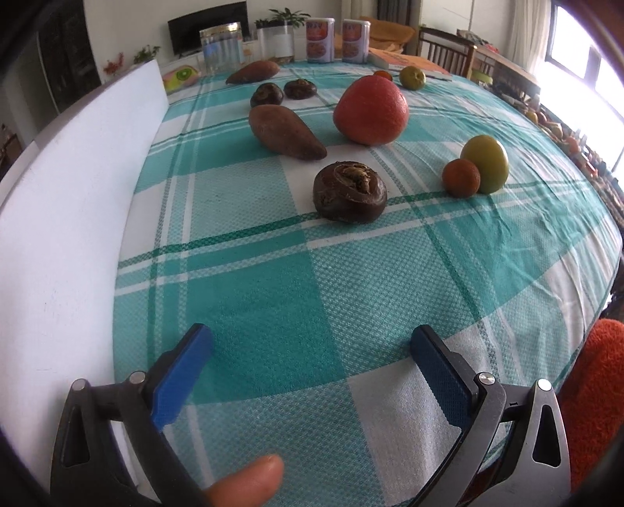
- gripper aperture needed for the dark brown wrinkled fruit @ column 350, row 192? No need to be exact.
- 44 mm.
